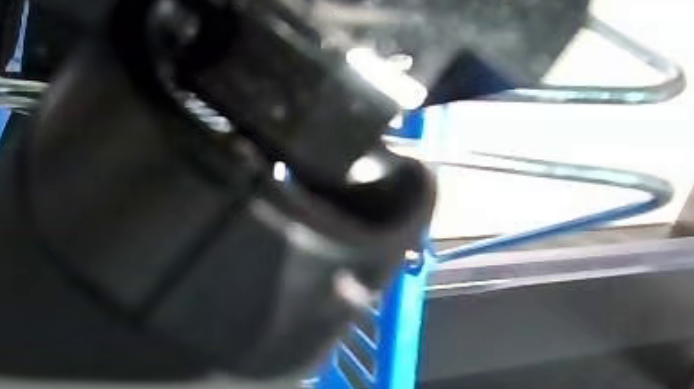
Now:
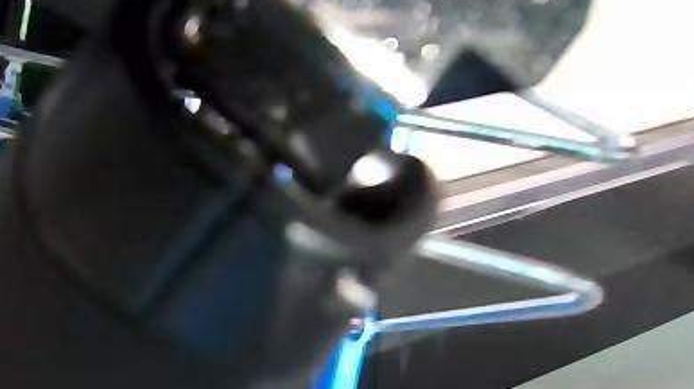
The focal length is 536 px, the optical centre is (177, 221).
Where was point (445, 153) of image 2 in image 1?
hidden
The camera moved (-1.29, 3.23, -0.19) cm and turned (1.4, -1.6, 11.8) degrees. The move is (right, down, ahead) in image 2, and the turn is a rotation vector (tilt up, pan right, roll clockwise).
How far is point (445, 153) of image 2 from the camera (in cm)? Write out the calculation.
Match in image 1: hidden, so can't triangulate
Depth by eye ~ 72.0 cm
